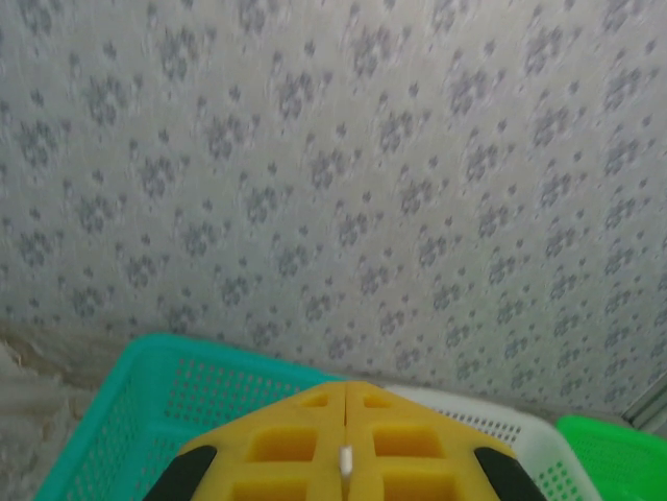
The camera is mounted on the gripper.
From the camera's point of view, is point x=241, y=394 or point x=260, y=23 farther away?
=> point x=241, y=394
Find the depth of point x=300, y=381. A rough figure will do.
=> ~17 inches
How far into the scene is point x=368, y=25, counting from the camera? A rough figure will do.
=> ~15 inches
Estimate the distance from the camera to point x=537, y=68. A rough figure will do.
=> ~17 inches
At what distance from the camera does point x=318, y=127 appear? A rough figure will do.
=> ~17 inches
Give the depth of point x=609, y=222 relative to the camera. A rough figure will do.
=> ~22 inches
Tell me how far it is between point x=537, y=68 and point x=318, y=127. A rough figure will do.
=> ~10 inches
